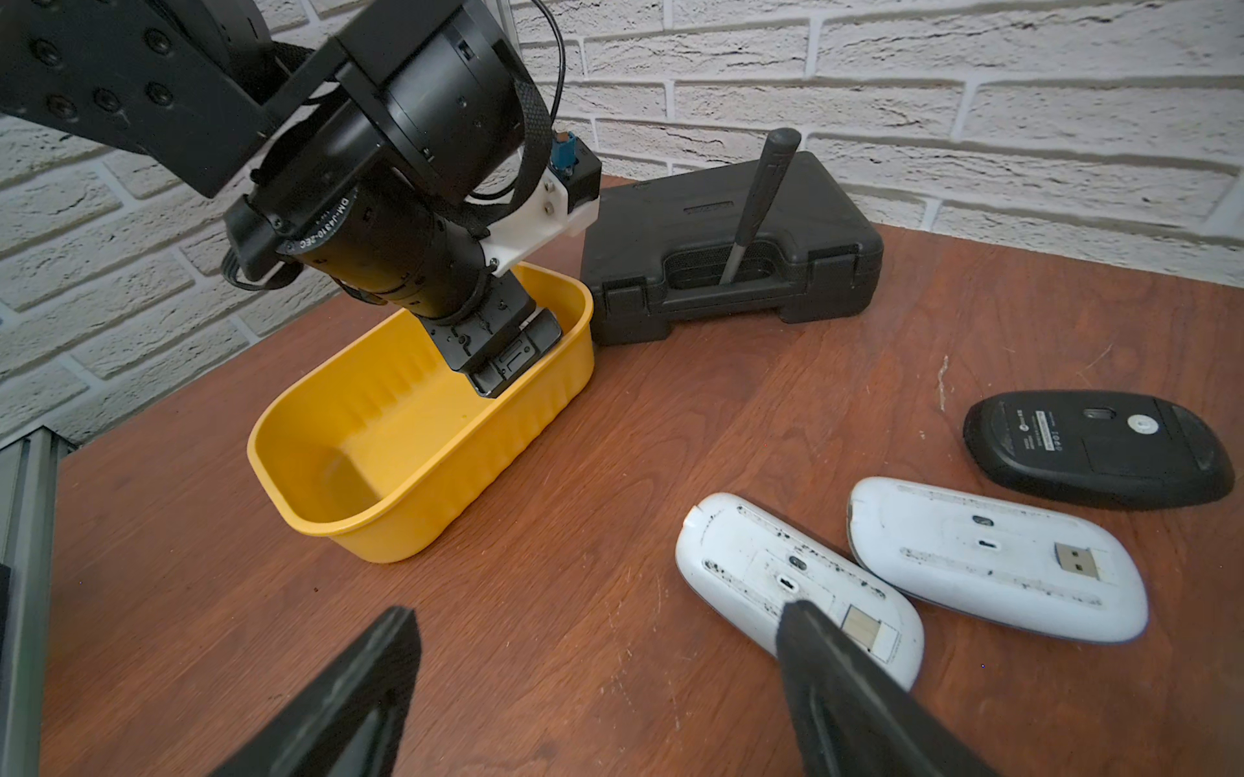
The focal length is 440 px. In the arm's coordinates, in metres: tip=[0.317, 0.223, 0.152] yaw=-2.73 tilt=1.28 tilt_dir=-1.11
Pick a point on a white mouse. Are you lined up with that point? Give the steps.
White mouse: pixel (753, 564)
Going straight down, the gripper lands at: (662, 757)
Gap right in the image ≈ 0.054 m
Gap up in the image ≈ 0.067 m
Image right, in the arm's axes = (cos(yaw), sin(yaw)) = (cos(-2.73), sin(-2.73)) = (-0.916, -0.400)
Image up, in the arm's axes = (-sin(yaw), cos(yaw)) = (0.400, -0.916)
Move = gap right × image right + gap up × image up = 0.054 × (-0.916, -0.400) + 0.067 × (0.400, -0.916) = (-0.023, -0.083) m
New position = tip + move = (0.317, 0.223) + (-0.023, -0.083) = (0.294, 0.140) m
Length of the move = √((-0.023)² + (-0.083)²) = 0.086 m
Lined up (within 0.02 m)? 0.086 ≥ 0.02, so no
